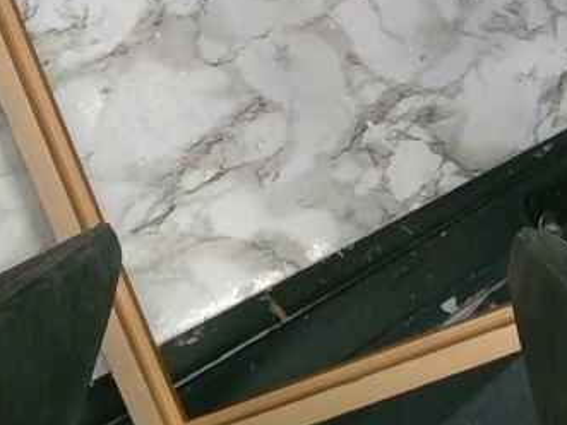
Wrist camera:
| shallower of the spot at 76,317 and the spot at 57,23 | spot at 76,317 |
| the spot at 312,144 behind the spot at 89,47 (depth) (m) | 0.067 |
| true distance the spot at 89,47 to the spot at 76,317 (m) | 0.307 |
